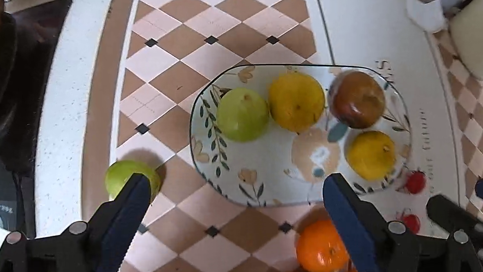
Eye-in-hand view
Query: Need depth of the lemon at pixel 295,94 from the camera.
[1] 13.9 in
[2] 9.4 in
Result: [2] 9.4 in
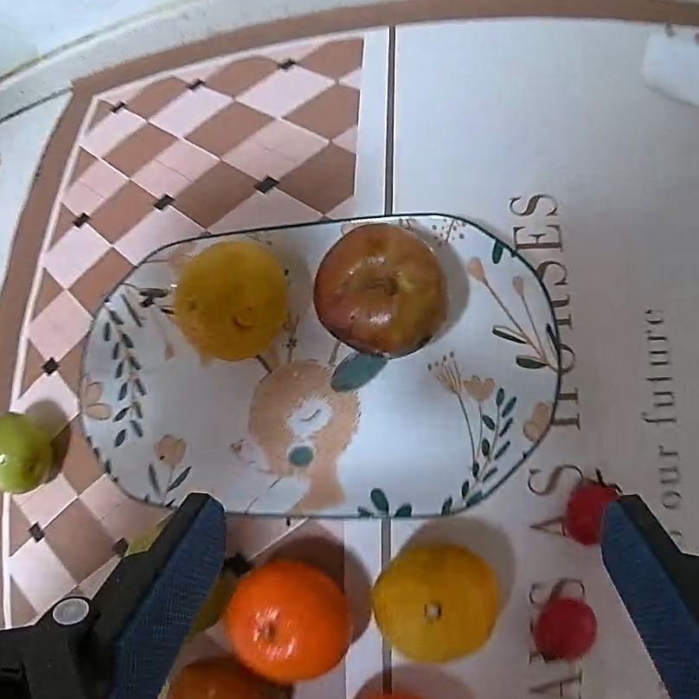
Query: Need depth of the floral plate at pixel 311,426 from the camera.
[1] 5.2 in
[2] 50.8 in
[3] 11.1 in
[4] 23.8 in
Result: [3] 11.1 in
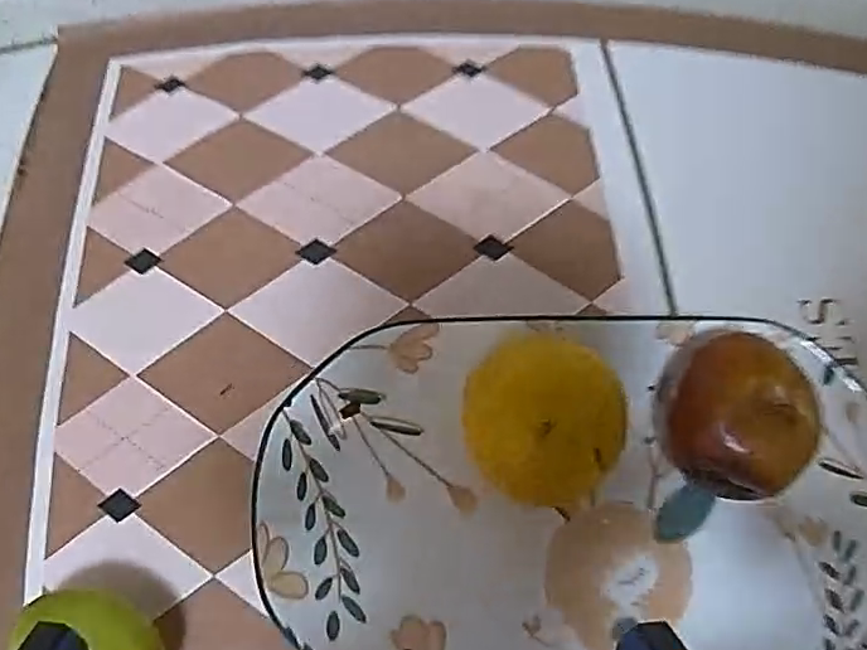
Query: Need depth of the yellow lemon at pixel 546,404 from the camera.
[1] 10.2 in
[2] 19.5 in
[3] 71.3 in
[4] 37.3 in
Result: [1] 10.2 in
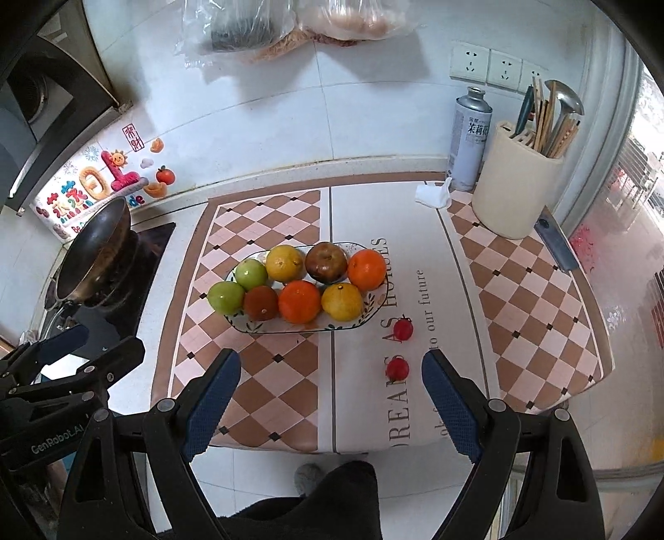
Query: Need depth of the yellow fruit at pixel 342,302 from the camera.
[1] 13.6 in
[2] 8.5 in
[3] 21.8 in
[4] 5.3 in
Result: [1] 13.6 in
